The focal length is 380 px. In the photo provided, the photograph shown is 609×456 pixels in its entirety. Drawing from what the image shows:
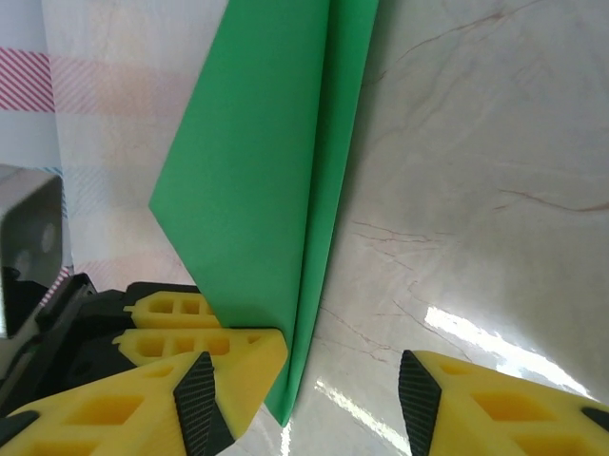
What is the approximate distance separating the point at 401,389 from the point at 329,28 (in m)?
0.11

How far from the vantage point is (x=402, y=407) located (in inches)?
3.61

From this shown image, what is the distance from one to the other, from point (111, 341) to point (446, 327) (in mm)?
118

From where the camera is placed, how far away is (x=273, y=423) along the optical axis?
20.4 cm

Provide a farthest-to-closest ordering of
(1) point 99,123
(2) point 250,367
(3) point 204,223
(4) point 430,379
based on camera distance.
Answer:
1. (1) point 99,123
2. (2) point 250,367
3. (3) point 204,223
4. (4) point 430,379

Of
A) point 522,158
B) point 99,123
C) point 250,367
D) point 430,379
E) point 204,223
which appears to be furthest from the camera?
point 99,123

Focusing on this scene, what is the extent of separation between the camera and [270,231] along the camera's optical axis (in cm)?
13.1

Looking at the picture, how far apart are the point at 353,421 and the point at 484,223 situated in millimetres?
101

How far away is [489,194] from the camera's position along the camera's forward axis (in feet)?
0.33

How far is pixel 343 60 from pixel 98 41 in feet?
1.05

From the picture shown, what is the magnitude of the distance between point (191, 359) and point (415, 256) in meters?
0.08

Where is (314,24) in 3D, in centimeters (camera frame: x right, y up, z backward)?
(0.4, 6.2, -11.3)

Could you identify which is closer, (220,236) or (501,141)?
(501,141)

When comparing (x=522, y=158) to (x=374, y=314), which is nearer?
(x=522, y=158)

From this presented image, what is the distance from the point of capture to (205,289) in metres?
0.13

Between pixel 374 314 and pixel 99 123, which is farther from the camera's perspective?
pixel 99 123

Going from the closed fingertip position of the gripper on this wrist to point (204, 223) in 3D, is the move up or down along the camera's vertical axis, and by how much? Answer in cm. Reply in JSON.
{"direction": "up", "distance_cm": 3.7}

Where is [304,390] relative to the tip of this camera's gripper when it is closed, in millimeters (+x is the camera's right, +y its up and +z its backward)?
(0, -43, -86)

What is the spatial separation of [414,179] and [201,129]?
0.07 m

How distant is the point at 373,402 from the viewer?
0.15 meters

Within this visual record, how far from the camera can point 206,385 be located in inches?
3.54

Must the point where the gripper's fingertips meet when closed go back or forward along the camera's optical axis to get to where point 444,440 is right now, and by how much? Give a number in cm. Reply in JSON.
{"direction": "back", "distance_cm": 2.7}

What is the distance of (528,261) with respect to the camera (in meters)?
0.10

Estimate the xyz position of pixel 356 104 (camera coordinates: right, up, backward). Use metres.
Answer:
(0.019, 0.043, -0.128)

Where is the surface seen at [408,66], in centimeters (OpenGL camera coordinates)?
(3.3, 5.0, -11.4)

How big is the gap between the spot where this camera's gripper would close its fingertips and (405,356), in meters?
0.02

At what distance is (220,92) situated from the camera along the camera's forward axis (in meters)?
0.11
